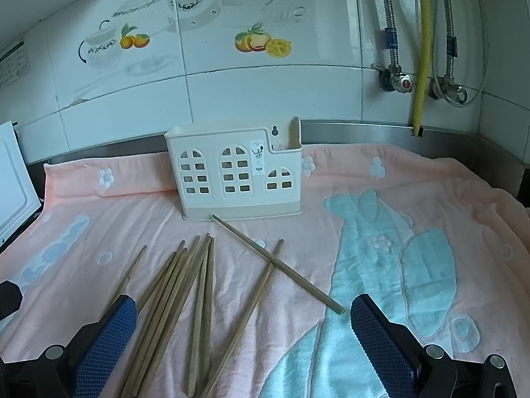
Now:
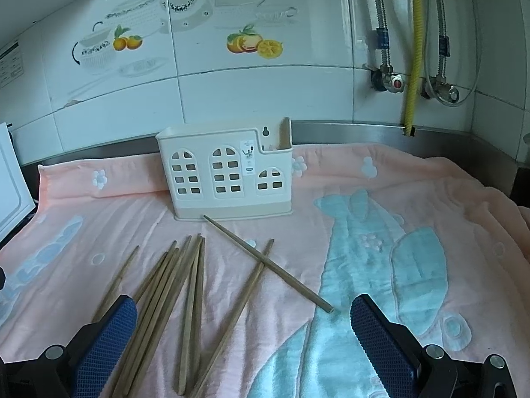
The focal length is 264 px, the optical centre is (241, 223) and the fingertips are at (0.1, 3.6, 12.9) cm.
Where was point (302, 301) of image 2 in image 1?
[312, 301]
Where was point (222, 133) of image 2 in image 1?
[231, 132]
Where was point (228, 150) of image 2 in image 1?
[237, 149]
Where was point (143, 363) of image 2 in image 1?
[152, 365]
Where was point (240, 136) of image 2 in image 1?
[250, 136]
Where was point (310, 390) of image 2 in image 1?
[321, 392]
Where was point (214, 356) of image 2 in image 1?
[224, 357]
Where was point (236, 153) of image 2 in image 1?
[245, 152]
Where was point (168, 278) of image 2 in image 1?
[176, 278]
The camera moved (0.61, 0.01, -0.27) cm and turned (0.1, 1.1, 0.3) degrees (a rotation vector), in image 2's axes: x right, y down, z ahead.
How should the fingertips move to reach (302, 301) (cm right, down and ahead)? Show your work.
Match in image 1: (312, 301)
Lens distortion: small
Without the rotation = (312, 301) rotated by (-0.1, -1.1, -0.3) degrees = (307, 301)
Disparity in x = 307 - 302 = 5 px, too small to triangulate
Depth ~ 27.1 cm
Right of the camera ~ 6.6 cm
Down from the camera ~ 8.4 cm
From the fingertips = (right, down, depth) - fingertips = (6.6, 8.4, 27.1) - (0.1, 3.6, 12.9) = (6.5, 4.8, 14.2) cm
Between the fingers? no
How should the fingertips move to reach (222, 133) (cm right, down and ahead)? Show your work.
Match in image 1: (231, 132)
Lens distortion: small
Without the rotation = (231, 132) rotated by (-0.1, -1.1, -0.3) degrees = (225, 132)
Disparity in x = 225 - 222 = 3 px, too small to triangulate
Depth ~ 33.8 cm
Right of the camera ~ -2.6 cm
Down from the camera ~ -12.0 cm
From the fingertips = (right, down, depth) - fingertips = (-2.6, -12.0, 33.8) - (0.1, 3.6, 12.9) = (-2.7, -15.6, 20.9) cm
Between the fingers? no
